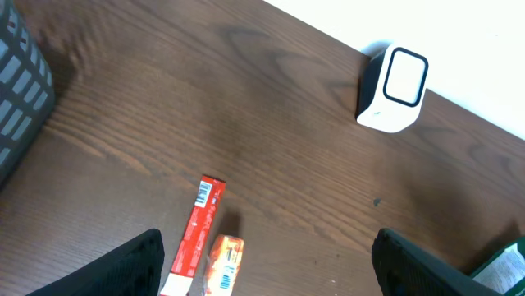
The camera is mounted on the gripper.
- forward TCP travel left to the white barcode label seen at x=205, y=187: 0.222 meters
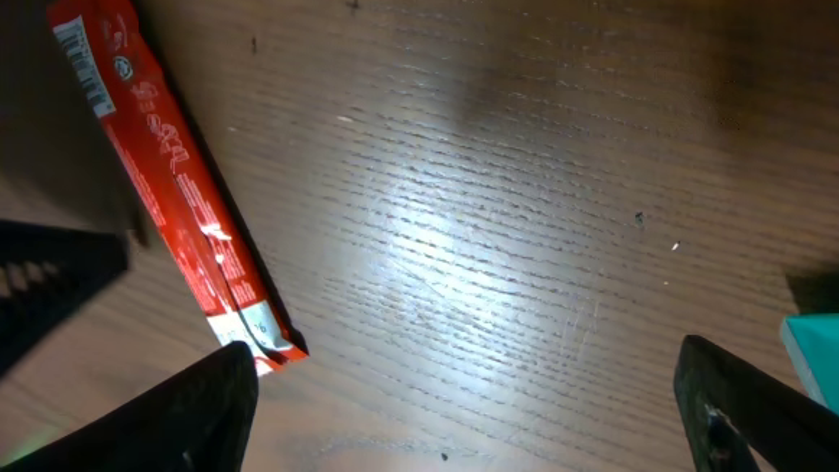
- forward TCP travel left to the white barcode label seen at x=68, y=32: 0.094 meters
